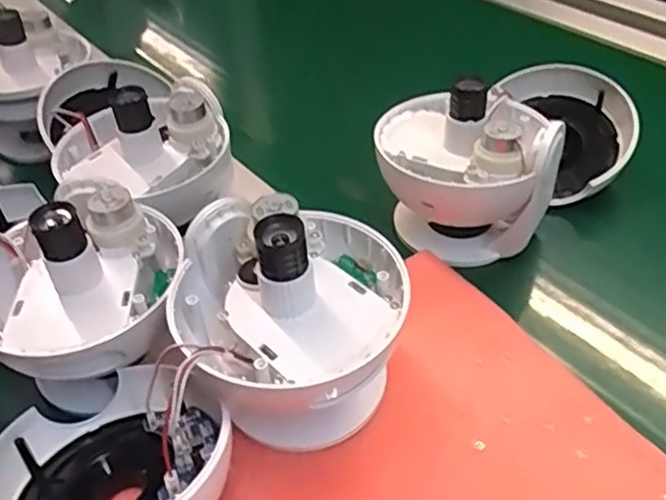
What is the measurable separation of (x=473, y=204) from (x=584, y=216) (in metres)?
0.124

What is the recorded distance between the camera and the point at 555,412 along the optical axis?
355 mm

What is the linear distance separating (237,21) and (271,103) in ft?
0.643

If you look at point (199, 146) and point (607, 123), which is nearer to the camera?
point (199, 146)

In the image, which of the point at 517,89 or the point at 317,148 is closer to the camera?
the point at 517,89

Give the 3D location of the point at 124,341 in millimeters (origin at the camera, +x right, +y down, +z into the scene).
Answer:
(-105, 46, 334)

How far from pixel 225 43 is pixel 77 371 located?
114.9 cm

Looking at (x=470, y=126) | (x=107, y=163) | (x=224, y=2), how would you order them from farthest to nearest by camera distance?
(x=224, y=2)
(x=107, y=163)
(x=470, y=126)

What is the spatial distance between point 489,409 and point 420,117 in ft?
0.720

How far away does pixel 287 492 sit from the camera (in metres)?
0.335

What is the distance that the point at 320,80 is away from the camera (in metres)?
1.468

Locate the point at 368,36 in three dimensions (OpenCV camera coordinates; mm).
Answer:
(75, -456, 1420)

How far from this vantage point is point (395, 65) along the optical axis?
1.456 metres

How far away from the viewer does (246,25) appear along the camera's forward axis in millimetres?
1365

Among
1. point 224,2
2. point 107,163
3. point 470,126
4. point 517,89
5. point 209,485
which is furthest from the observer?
point 224,2

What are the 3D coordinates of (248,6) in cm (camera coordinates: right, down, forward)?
(-17.0, -49.0, 133.7)

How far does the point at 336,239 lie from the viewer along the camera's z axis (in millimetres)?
374

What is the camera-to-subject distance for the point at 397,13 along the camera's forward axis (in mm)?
1375

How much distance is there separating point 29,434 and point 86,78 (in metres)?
0.313

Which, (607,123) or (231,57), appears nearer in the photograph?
(607,123)

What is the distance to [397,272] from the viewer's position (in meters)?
0.339

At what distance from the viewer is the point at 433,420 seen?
354mm

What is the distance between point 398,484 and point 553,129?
0.226 metres
